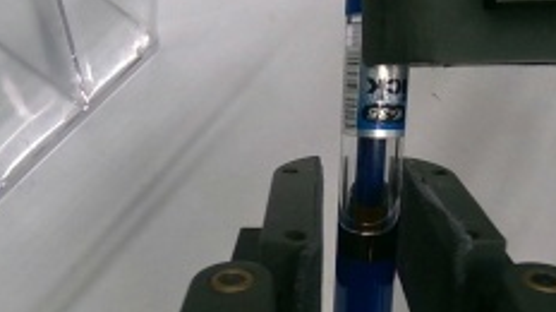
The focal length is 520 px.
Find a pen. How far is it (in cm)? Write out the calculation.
Position in the image: (372, 82)
Edge pixels: (340, 194), (398, 197)
Apparent span = √((398 - 340)² + (197 - 194)²) = 58 px
Actual span ≈ 1.0 cm
Distance from the camera = focal length × actual span / apparent span = 520 × 1.0 / 58 = 9.0 cm
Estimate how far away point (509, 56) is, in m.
0.08
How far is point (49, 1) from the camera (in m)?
0.13
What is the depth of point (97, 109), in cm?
19.5
